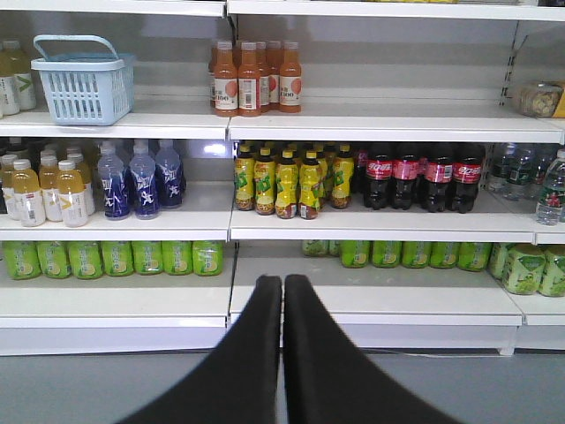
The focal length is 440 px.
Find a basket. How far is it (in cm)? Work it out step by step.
Pixel: (84, 79)
Endpoints: (39, 79), (132, 81)
Apparent size = √((132 − 39)² + (81 − 79)²) = 93 px
True size ≈ 23.9 cm
Distance = focal length × true size ÷ apparent size = 440 × 23.9 ÷ 93 = 113.1 cm
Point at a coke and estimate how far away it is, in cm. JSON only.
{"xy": [428, 177], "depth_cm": 135.5}
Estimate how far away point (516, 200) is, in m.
1.495
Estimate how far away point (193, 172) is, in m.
1.573
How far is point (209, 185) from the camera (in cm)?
155.5
